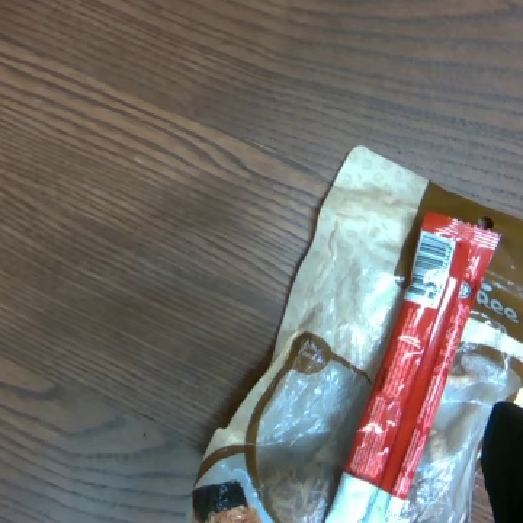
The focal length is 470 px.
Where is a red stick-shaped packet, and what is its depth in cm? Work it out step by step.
Pixel: (456, 246)
Endpoints: (382, 367), (443, 386)
Span in the image = sqrt((443 - 382)^2 + (386 - 367)^2) = 64 px
Physical span: about 2.7 cm
Distance = focal length * physical span / span in the image = 470 * 2.7 / 64 = 19.8 cm
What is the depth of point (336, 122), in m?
0.252
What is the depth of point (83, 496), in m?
0.257
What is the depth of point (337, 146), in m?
0.252
